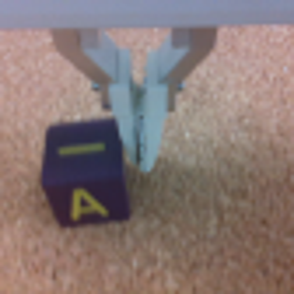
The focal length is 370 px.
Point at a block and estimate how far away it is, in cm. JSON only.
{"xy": [85, 180], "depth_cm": 15.1}
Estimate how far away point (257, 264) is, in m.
0.159
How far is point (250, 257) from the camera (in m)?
0.161
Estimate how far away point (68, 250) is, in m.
0.168
